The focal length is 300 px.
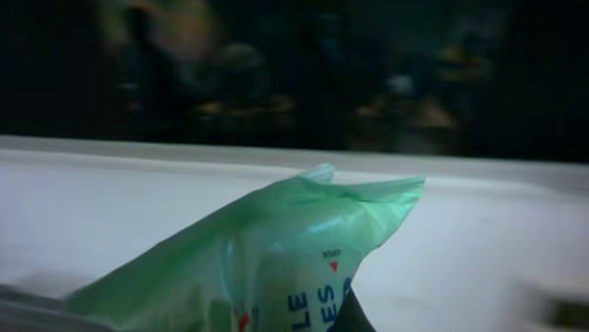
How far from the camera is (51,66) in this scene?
0.503 meters

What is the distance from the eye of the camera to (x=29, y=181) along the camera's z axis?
0.550 metres

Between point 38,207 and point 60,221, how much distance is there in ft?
0.164

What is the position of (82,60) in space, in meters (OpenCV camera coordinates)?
(-0.343, -0.171, 0.482)

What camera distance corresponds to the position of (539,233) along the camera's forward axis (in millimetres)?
352

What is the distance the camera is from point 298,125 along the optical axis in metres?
0.428

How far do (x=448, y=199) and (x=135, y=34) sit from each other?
0.489 metres

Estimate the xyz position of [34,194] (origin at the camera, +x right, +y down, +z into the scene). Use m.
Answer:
(-0.486, 0.053, 0.558)

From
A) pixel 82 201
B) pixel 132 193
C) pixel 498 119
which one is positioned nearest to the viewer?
pixel 498 119

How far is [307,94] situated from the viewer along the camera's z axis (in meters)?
0.409

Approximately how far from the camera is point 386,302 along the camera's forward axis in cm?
44.4

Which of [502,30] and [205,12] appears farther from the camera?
[205,12]

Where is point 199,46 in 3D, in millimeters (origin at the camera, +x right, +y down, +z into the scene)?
(-133, -169, 423)

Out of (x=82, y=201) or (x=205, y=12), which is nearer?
(x=205, y=12)

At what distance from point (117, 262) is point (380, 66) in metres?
0.570

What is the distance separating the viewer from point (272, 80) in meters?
0.415

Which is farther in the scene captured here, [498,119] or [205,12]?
[205,12]

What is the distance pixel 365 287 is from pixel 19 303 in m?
0.433

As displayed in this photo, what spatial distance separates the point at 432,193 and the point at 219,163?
0.288 m

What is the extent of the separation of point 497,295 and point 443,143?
8.32 inches

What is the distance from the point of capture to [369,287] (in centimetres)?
44.2

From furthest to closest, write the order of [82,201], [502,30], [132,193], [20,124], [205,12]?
[20,124], [82,201], [132,193], [205,12], [502,30]

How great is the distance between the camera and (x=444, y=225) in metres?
0.379
